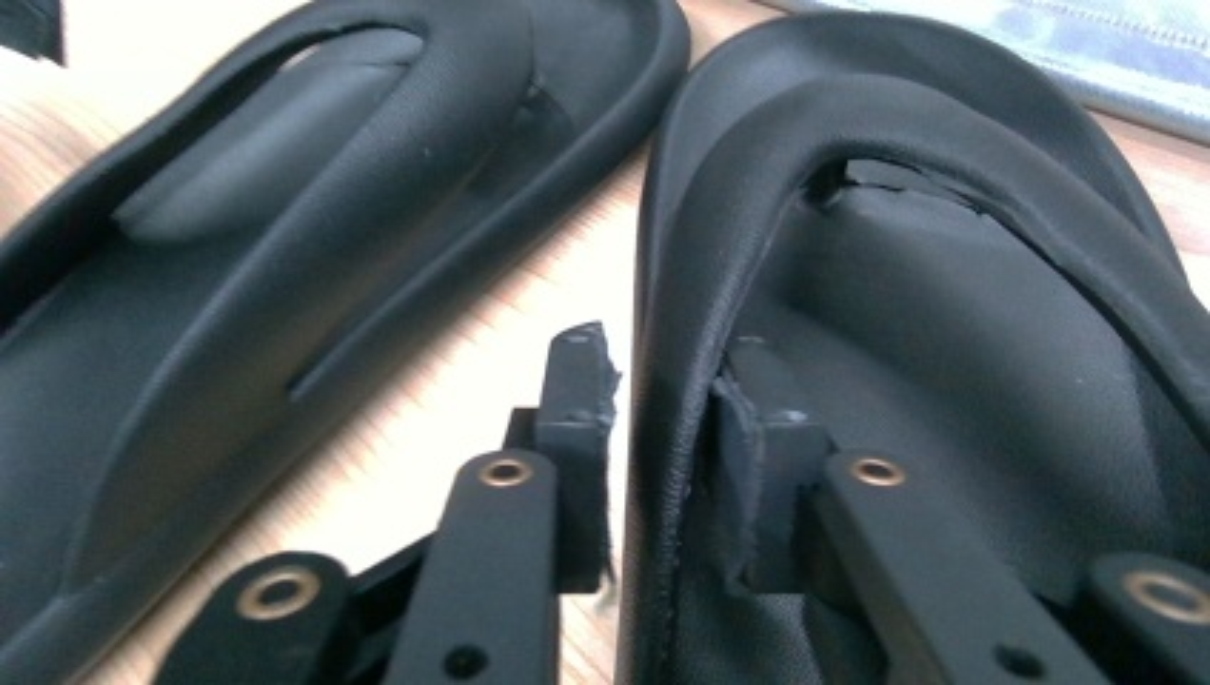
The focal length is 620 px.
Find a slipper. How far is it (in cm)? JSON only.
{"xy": [241, 266], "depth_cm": 12.0}
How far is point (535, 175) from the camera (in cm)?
16.2
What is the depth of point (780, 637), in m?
0.098
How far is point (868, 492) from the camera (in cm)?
6.4
